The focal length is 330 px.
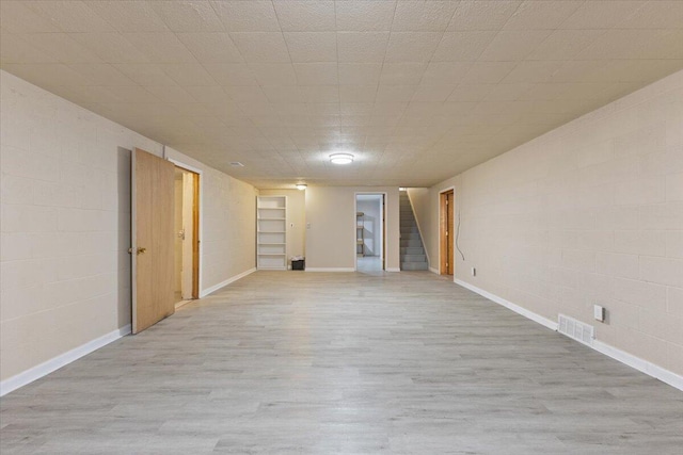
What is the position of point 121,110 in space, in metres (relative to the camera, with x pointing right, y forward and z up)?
(-2.12, 3.14, 1.13)

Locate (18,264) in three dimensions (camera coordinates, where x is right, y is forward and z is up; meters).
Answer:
(-2.44, 2.47, -0.28)

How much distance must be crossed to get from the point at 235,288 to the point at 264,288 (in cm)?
57

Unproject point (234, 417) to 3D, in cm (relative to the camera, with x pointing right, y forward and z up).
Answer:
(-68, 208, -121)

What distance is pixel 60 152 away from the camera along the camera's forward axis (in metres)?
2.85

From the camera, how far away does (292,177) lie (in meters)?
7.21

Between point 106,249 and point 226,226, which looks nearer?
point 106,249

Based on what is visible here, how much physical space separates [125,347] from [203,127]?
2.45 metres

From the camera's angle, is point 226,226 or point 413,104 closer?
point 413,104

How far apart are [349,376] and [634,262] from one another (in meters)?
2.61

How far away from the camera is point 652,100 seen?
264 centimetres

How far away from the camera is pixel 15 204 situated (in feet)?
8.06

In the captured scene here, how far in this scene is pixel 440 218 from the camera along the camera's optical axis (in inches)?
325

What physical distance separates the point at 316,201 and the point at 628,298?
708cm

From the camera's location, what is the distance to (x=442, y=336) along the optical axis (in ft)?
11.8

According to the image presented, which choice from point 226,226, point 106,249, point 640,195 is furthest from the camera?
point 226,226

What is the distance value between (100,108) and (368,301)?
13.9 ft

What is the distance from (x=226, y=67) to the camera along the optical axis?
7.62 ft

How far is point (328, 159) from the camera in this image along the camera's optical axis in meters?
5.33

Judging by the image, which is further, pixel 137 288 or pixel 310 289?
pixel 310 289

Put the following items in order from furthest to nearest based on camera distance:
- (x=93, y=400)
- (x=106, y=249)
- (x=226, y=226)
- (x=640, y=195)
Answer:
(x=226, y=226) → (x=106, y=249) → (x=640, y=195) → (x=93, y=400)

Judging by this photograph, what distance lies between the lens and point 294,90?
2.68 metres

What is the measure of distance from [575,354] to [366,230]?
1138 centimetres
